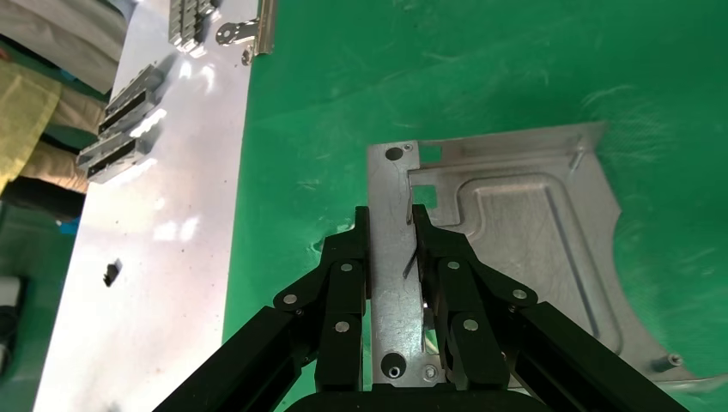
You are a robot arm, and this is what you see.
[request] What is the depth value of the spot at <117, 360>? A rough figure will do. Answer in a sentence.
[reply] It's about 54 cm away.
[request] I'd like to know which is nearer the camera: the spot at <682, 76> or the spot at <268, 273>. Answer in a sentence.
[reply] The spot at <682, 76> is closer to the camera.
[request] Which of these is closer to the viewer: the spot at <126, 384> or the spot at <706, 313>? Tell me briefly.
[reply] The spot at <706, 313>, by the look of it.
[request] Work out how far the spot at <597, 96> is from the camera's viewpoint. A rough figure will do. Tell me briefly.
[reply] Somewhere near 19 cm.
[request] What is the distance between the camera and the spot at <154, 158>? A rough figure will do. Tell me briefly.
[reply] Roughly 58 cm.
[request] Estimate how far the spot at <268, 273> lies from the spot at <154, 158> in the physical scene. A rough figure will do. Answer in a sentence.
[reply] My estimate is 44 cm.
